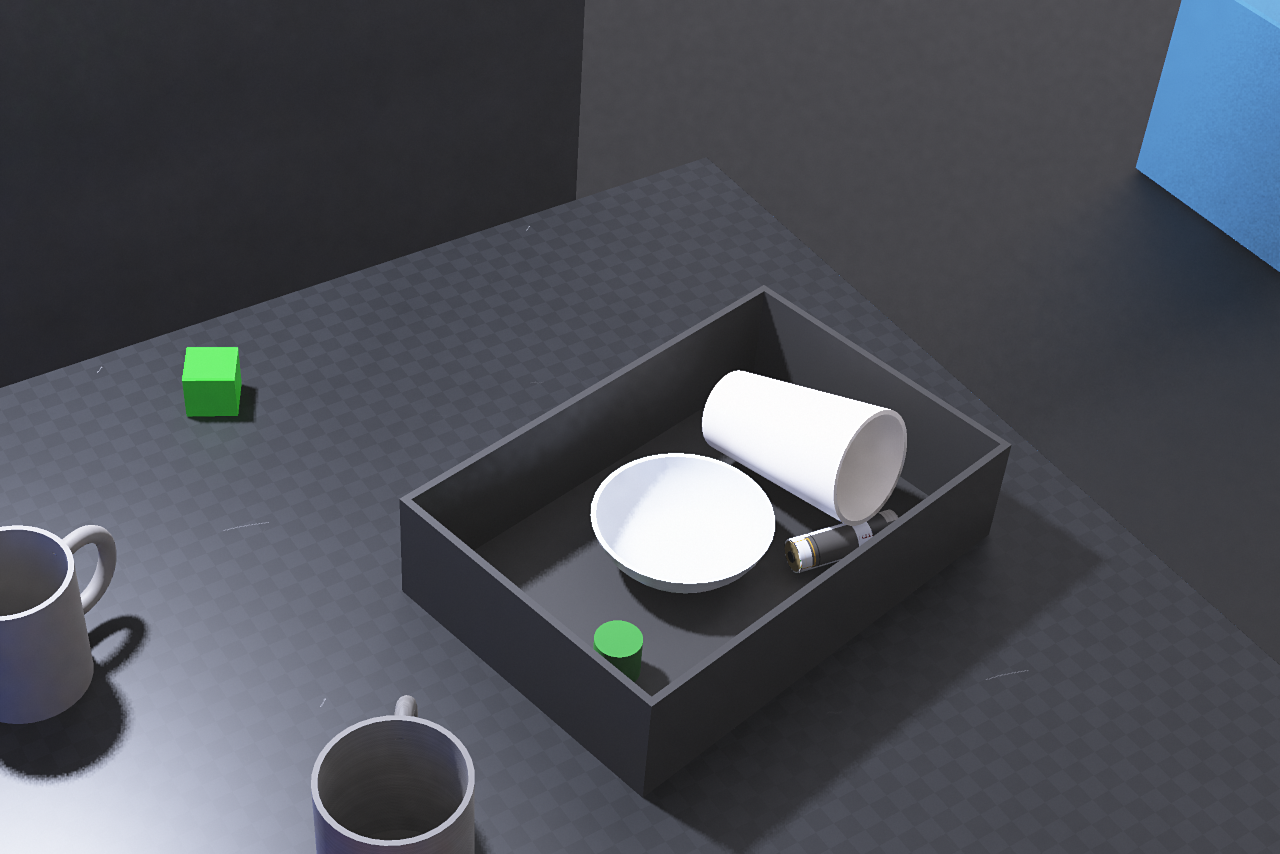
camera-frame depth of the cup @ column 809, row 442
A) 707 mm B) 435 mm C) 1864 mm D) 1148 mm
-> D
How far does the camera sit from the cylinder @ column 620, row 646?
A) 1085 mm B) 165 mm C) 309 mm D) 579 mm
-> A
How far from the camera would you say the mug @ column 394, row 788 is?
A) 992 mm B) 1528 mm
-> A
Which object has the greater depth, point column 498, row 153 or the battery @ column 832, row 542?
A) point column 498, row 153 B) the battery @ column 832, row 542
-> A
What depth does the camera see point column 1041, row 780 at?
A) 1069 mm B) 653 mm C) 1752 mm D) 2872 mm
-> A
